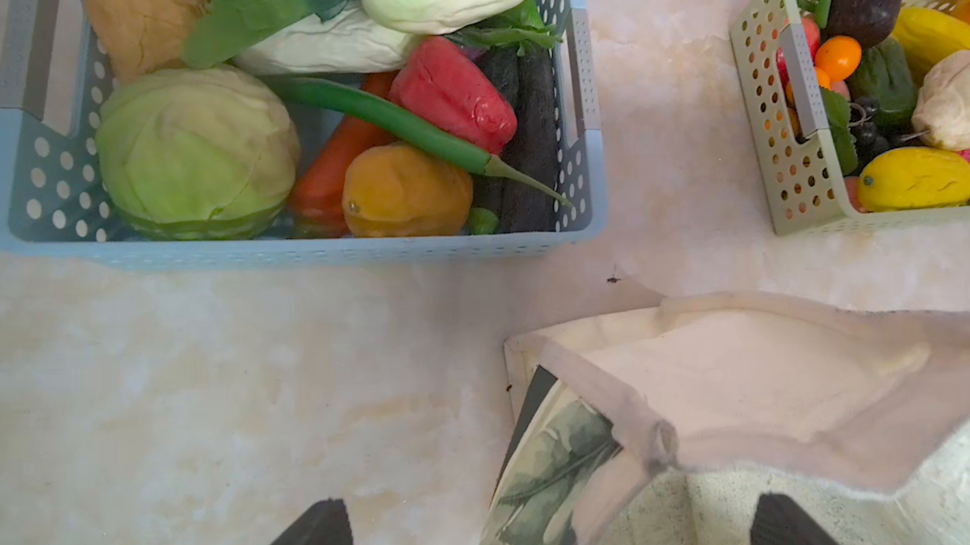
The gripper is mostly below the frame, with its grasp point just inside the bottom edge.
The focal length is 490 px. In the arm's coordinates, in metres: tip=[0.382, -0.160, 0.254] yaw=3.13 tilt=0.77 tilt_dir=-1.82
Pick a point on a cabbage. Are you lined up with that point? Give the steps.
Cabbage: pixel (199, 143)
Spot straight below the gripper: (459, 438)
Offset right in the image: about -0.137 m
Offset up in the image: about 0.135 m
Image right, in the arm's axes = (cos(yaw), sin(yaw)) = (cos(3.13), sin(3.13)) = (-1.000, 0.012)
Image up, in the arm's axes = (-sin(yaw), cos(yaw)) = (-0.012, -1.000)
Move = offset right * image right + offset up * image up = -0.137 * (-1.000, 0.012) + 0.135 * (-0.012, -1.000) = (0.135, -0.137) m
Target = tip + move = (0.382, -0.160) + (0.135, -0.137) = (0.517, -0.297) m
Length of the move = sqrt(0.135^2 + (-0.137)^2) = 0.192 m
Lined up (within 0.02 m)? 0.192 >= 0.02, so no
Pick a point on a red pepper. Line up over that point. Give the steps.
Red pepper: pixel (444, 88)
Spot straight below the gripper: (459, 438)
Offset right in the image: about -0.022 m
Offset up in the image: about 0.188 m
Image right, in the arm's axes = (cos(yaw), sin(yaw)) = (cos(3.13), sin(3.13)) = (-1.000, 0.012)
Image up, in the arm's axes = (-sin(yaw), cos(yaw)) = (-0.012, -1.000)
Move = offset right * image right + offset up * image up = -0.022 * (-1.000, 0.012) + 0.188 * (-0.012, -1.000) = (0.020, -0.188) m
Target = tip + move = (0.382, -0.160) + (0.020, -0.188) = (0.402, -0.348) m
Length of the move = sqrt(0.020^2 + (-0.188)^2) = 0.189 m
Lined up to begin with (within 0.02 m)? 0.189 >= 0.02, so no
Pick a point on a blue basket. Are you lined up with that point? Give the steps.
Blue basket: pixel (43, 206)
Spot straight below the gripper: (459, 438)
Offset right in the image: about -0.207 m
Offset up in the image: about 0.108 m
Image right, in the arm's axes = (cos(yaw), sin(yaw)) = (cos(3.13), sin(3.13)) = (-1.000, 0.012)
Image up, in the arm's axes = (-sin(yaw), cos(yaw)) = (-0.012, -1.000)
Move = offset right * image right + offset up * image up = -0.207 * (-1.000, 0.012) + 0.108 * (-0.012, -1.000) = (0.206, -0.110) m
Target = tip + move = (0.382, -0.160) + (0.206, -0.110) = (0.588, -0.270) m
Length of the move = sqrt(0.206^2 + (-0.110)^2) = 0.234 m
Lined up (within 0.02 m)? 0.234 >= 0.02, so no
